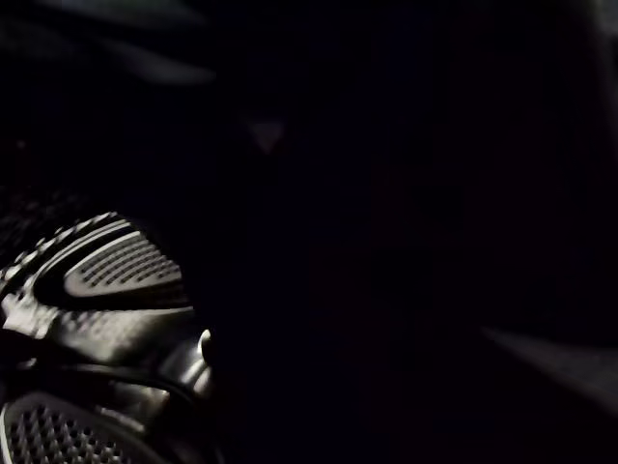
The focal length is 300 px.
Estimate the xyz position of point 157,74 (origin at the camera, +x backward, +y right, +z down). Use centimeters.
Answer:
(-6.1, -2.7, -3.4)

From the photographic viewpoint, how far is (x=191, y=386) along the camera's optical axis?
0.549 feet

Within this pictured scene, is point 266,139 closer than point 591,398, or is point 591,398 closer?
point 591,398

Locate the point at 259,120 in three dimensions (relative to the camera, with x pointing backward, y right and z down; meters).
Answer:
(-0.064, -0.007, -0.026)

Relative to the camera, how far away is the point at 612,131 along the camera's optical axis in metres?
0.062

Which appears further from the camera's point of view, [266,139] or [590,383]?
[266,139]

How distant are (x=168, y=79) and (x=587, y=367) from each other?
89mm

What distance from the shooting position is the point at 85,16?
6.3 cm

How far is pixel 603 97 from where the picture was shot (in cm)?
9.2

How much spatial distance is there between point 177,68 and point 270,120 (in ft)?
0.067

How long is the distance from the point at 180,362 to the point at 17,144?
172mm

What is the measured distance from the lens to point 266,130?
0.065 metres

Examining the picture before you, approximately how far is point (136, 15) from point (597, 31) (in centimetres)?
13.1

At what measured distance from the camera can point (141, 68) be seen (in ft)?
0.200

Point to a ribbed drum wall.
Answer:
(107, 272)

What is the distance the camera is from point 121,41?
0.191 feet

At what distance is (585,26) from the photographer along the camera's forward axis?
93 mm
